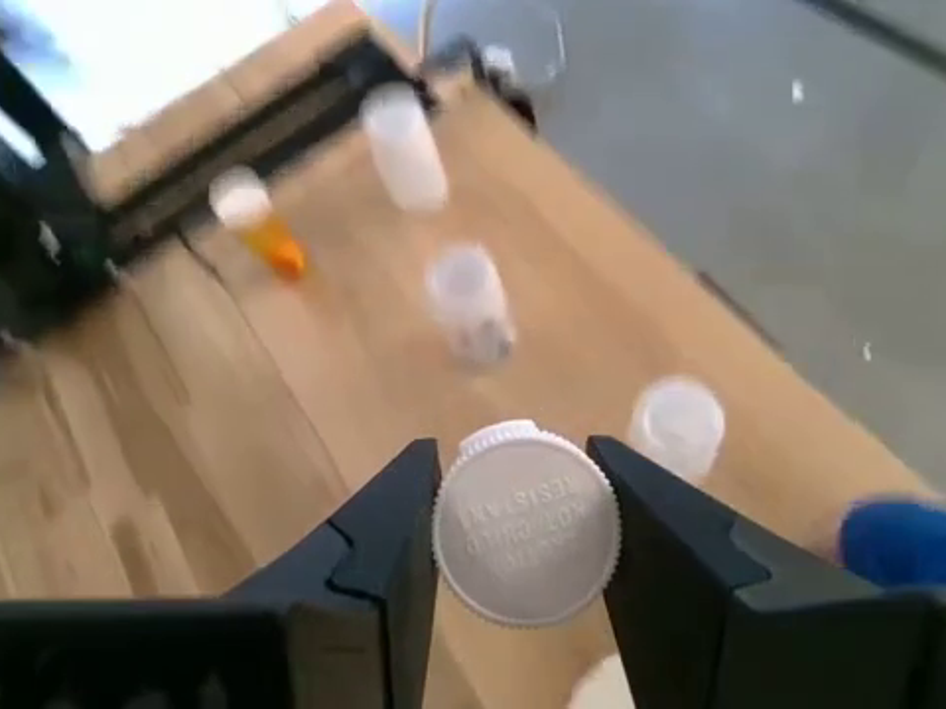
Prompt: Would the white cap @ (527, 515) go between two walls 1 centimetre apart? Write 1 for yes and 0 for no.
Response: 0

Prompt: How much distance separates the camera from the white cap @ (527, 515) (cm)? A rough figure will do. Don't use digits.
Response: Nine centimetres.

